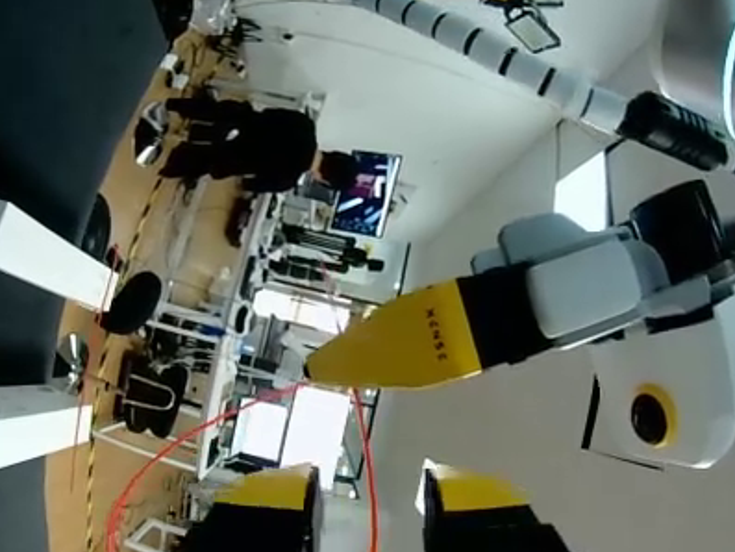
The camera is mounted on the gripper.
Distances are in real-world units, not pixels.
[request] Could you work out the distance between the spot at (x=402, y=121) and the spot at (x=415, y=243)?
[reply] About 340 cm, straight-line.
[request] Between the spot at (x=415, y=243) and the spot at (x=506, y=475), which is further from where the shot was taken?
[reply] I'd go with the spot at (x=415, y=243).
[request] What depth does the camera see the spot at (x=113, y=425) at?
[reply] About 193 cm.
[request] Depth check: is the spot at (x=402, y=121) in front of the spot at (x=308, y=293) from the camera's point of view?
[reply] yes
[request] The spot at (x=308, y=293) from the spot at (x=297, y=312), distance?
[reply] Close to 35 cm.
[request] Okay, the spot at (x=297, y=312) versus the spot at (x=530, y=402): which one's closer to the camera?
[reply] Going with the spot at (x=530, y=402).
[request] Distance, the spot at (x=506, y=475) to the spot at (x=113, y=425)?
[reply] Best guess: 262 cm.
